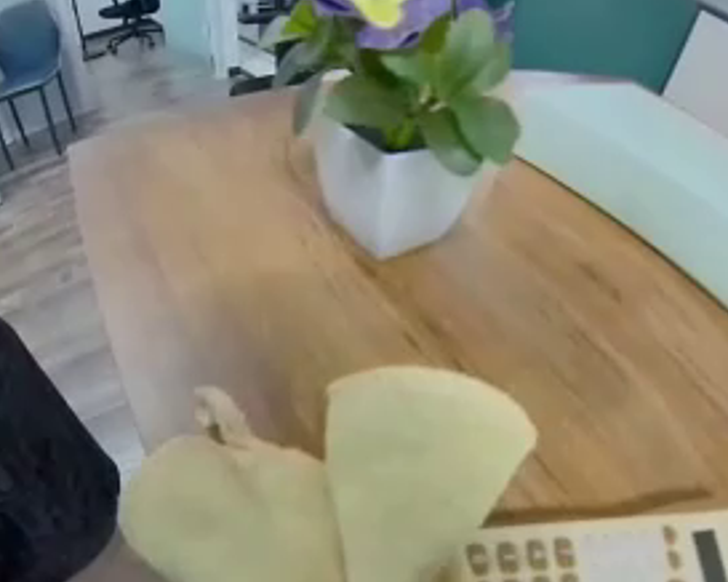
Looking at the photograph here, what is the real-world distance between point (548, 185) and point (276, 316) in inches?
9.66

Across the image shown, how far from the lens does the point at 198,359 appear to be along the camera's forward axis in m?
0.170

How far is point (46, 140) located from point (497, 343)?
9.904 ft

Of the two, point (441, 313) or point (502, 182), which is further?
point (502, 182)

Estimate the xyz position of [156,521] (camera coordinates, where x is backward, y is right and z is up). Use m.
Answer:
(-0.080, -0.052, -0.054)

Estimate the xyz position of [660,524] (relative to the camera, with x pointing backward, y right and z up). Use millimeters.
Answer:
(-125, 125, -89)

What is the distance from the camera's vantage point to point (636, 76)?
2.910 ft

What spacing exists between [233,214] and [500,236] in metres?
0.166

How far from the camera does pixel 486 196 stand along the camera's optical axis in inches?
11.32

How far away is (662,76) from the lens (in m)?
0.833

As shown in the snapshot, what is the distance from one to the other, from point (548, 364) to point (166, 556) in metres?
0.177

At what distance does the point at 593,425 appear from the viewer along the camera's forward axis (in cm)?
16.0

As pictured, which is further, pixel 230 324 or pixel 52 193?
pixel 52 193

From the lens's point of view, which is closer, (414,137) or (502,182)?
(414,137)

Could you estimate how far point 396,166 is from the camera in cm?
19.7

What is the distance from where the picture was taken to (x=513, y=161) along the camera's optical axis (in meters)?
0.338

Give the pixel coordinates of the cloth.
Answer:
(329, 500)

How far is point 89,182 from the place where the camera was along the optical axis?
281 millimetres
